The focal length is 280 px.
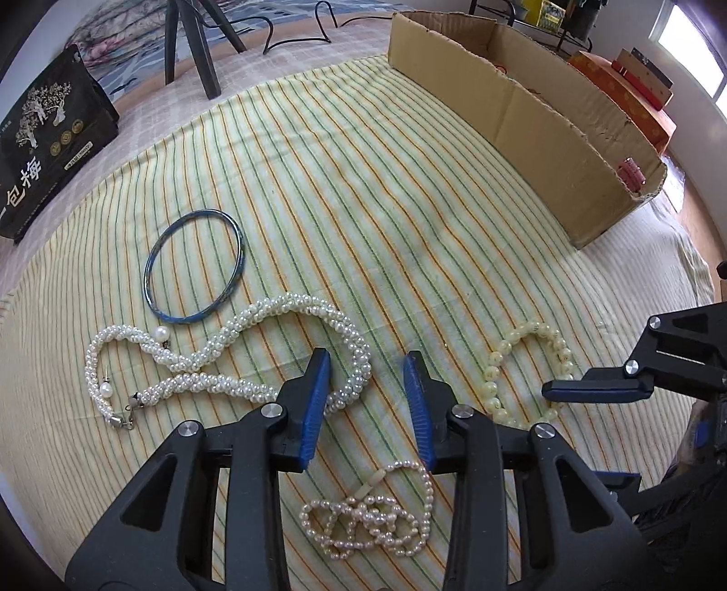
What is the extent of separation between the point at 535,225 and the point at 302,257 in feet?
0.47

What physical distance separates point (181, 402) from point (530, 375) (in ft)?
0.57

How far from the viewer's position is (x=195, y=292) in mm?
127

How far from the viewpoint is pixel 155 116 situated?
196 millimetres

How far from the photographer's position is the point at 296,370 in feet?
0.38

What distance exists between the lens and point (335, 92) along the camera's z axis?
0.19 metres

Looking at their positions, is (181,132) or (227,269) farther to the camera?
(181,132)

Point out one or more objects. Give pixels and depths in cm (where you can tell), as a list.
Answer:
- blue bangle (150,273)
- tangled small pearl strand (368,523)
- black printed bag (41,150)
- yellow bead bracelet (493,387)
- long cardboard box (545,150): 13.4 cm
- tripod (200,55)

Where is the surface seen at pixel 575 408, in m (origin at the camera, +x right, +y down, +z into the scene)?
(0.118, 0.068, 0.113)

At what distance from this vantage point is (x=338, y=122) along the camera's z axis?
177 millimetres

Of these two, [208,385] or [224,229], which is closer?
[208,385]

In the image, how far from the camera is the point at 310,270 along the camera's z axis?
0.13m

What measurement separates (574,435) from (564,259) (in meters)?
0.11

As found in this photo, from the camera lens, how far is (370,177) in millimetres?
158

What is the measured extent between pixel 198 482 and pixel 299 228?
12.3cm

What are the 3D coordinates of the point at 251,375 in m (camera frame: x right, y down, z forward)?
(-0.050, 0.040, 0.114)

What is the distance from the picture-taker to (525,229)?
15.0 cm

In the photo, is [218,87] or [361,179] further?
[218,87]
